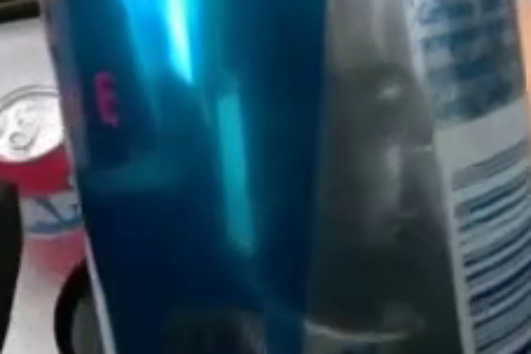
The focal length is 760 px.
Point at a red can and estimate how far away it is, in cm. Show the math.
Position in the image: (19, 132)
Edges: (14, 91), (43, 240)
Apparent size = sqrt((43 - 14)^2 + (240 - 91)^2) = 152 px
Actual size: about 8.3 cm
Distance from the camera = focal length * actual size / apparent size = 760 * 8.3 / 152 = 41.5 cm
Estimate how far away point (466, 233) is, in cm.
7.8
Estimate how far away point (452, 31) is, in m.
0.077
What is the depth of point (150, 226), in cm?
7.8
